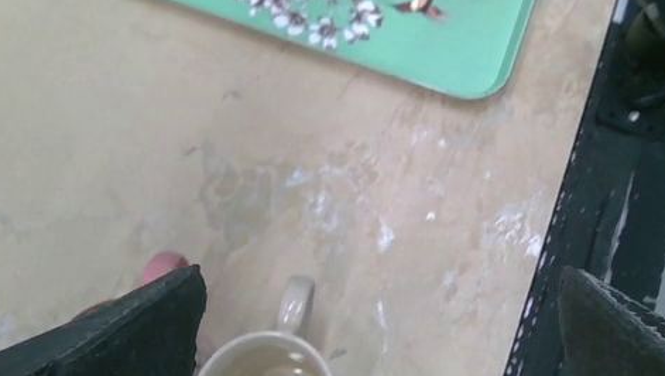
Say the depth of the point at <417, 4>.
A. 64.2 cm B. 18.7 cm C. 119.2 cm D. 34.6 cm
A
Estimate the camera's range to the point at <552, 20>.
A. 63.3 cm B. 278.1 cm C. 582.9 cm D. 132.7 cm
A
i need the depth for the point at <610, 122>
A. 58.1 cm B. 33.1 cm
A
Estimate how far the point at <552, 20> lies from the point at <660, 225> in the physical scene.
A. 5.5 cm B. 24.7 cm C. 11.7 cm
B
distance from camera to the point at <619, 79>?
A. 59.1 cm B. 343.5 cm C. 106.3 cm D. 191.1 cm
A
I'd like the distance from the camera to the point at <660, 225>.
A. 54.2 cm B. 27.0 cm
A
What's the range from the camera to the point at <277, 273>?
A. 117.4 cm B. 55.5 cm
B
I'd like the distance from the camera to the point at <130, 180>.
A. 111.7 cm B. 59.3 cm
B
